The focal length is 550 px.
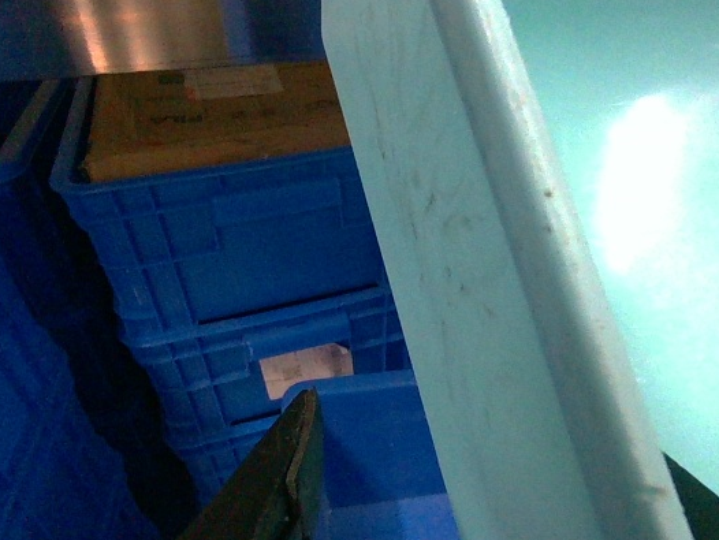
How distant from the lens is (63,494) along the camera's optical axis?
17.99 inches

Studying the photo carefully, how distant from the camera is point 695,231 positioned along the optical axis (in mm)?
173

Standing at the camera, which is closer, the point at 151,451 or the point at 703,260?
the point at 703,260

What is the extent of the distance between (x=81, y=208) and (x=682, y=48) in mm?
394

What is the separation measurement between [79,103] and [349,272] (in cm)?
30.1

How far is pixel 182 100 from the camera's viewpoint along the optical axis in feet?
1.837

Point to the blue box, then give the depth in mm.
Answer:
(297, 238), 482 mm

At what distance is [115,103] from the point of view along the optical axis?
0.541m

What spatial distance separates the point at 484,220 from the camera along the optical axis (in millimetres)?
62

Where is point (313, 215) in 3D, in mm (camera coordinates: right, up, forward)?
(-38, 46, 473)

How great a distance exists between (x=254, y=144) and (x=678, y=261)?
369 millimetres

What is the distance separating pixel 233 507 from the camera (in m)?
0.071

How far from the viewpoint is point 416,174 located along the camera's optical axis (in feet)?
0.268

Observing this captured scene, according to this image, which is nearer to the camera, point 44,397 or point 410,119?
point 410,119

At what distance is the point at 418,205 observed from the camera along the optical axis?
85mm

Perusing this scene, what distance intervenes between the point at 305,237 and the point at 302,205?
0.115 ft

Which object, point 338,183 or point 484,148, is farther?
point 338,183

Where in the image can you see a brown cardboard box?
[213, 120]

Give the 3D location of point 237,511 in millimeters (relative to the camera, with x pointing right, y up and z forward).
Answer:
(-16, -31, 70)
